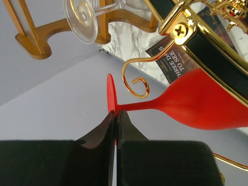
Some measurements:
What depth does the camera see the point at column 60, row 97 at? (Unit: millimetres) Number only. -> 542
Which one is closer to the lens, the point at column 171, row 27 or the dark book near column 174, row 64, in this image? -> point at column 171, row 27
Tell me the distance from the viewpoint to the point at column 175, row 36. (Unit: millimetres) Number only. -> 85
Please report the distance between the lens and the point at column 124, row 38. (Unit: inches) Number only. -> 21.3
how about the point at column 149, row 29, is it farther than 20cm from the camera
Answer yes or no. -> yes
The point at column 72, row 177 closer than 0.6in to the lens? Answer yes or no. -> no
